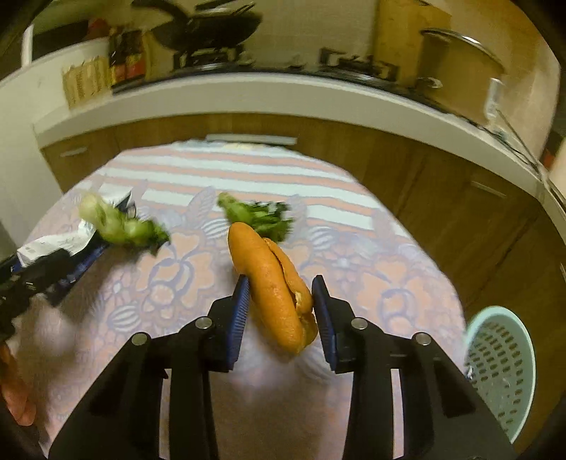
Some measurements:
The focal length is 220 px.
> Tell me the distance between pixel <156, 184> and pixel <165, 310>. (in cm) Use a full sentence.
The vector from pixel <156, 184> to pixel <165, 310> has a length of 17 cm.
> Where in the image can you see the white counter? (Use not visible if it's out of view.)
<283, 95>
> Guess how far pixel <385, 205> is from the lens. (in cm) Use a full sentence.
The camera is separated from pixel <385, 205> by 39 cm.
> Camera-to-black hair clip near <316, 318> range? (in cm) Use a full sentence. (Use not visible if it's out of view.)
not visible
